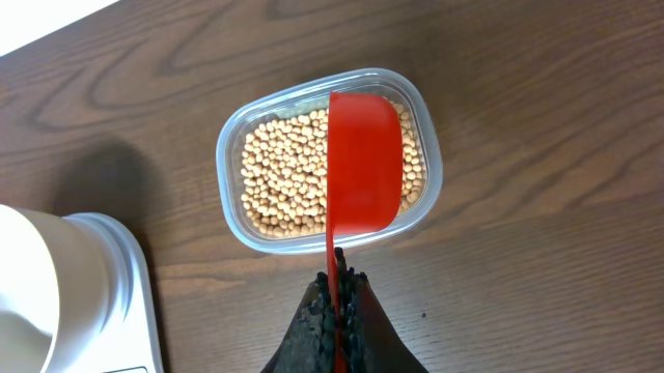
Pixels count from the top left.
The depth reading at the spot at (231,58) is 35 cm.
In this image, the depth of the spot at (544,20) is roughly 28 cm.
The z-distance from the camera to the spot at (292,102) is 26 cm.
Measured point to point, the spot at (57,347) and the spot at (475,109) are 38 cm apart.
